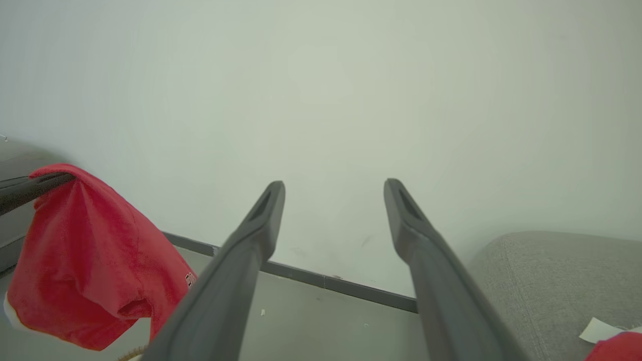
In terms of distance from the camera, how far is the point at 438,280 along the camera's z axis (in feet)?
0.212

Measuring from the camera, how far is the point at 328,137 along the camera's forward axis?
47.7 centimetres

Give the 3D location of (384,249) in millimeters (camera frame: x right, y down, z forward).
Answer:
(139, 152, 554)

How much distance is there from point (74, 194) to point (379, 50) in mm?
415

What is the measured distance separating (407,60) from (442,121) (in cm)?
11.0

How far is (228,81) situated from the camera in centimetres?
49.6

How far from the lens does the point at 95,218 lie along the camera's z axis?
0.231 meters

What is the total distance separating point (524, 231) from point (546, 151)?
128 millimetres

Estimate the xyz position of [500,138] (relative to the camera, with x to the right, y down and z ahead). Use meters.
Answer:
(0.274, -0.065, 0.377)

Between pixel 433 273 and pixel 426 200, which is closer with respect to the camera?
pixel 433 273

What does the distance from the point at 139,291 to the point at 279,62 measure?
0.392m

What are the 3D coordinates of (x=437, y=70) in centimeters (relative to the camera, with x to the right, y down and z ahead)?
(17.2, -16.3, 36.6)

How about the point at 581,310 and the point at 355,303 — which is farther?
the point at 355,303

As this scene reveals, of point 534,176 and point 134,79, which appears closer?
point 534,176

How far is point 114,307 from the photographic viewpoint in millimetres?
237

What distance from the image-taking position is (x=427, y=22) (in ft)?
1.119

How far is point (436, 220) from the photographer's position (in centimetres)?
47.9

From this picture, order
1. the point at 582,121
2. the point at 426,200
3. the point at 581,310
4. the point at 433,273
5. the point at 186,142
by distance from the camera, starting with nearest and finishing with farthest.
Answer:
the point at 433,273 → the point at 581,310 → the point at 582,121 → the point at 426,200 → the point at 186,142

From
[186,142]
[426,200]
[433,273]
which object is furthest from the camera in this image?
[186,142]

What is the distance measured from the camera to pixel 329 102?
1.460 ft

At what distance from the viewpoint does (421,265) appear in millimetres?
72

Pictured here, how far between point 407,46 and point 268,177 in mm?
374

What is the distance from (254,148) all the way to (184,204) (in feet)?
1.106
